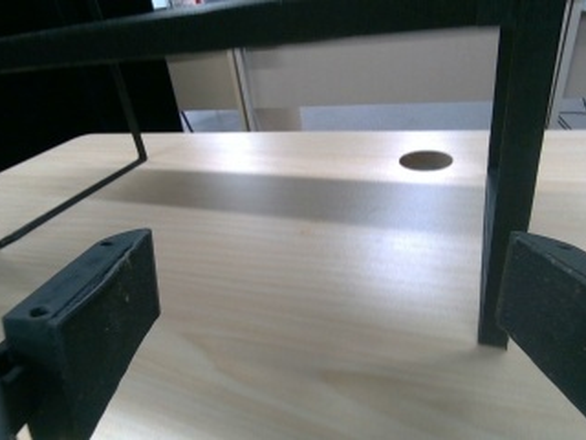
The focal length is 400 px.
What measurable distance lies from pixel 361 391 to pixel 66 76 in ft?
4.313

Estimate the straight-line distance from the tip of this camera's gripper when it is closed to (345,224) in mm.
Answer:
241

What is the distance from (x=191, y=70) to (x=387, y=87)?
0.791 m

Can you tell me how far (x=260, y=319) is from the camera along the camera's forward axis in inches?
10.38

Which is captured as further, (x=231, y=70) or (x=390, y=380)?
(x=231, y=70)

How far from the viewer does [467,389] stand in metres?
0.202

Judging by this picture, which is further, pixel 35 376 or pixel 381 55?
pixel 381 55

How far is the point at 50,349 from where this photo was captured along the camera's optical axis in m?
0.060

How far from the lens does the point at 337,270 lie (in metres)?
0.298

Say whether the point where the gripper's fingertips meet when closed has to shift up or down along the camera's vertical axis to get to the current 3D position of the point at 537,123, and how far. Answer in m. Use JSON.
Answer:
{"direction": "up", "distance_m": 0.044}

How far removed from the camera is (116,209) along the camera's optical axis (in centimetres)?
43.5

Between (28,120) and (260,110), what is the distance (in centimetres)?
80.7

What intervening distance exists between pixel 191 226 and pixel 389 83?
1145mm

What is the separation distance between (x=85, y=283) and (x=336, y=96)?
145.1 centimetres

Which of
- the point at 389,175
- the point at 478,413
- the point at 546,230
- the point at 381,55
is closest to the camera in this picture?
the point at 478,413

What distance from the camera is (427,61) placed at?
1.259m

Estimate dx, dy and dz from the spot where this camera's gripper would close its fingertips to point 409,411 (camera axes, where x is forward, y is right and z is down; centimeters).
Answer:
(8.3, 4.9, 8.7)

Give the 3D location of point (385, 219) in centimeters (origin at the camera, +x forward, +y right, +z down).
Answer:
(35.0, 8.1, -0.1)

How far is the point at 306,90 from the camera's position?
146.5cm

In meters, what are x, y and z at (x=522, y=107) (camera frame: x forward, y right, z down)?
(0.155, 0.090, -0.044)

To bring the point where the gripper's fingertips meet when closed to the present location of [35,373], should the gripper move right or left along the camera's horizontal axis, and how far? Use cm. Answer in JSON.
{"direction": "left", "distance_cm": 4.8}

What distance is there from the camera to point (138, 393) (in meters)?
0.223

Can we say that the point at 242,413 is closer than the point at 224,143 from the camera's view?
Yes

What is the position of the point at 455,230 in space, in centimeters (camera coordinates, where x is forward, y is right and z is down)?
(32.2, 13.1, 0.8)

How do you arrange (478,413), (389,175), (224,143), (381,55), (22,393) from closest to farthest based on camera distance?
(22,393) → (478,413) → (389,175) → (224,143) → (381,55)

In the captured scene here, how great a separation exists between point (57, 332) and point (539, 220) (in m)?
0.350

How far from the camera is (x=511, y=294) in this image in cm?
9.1
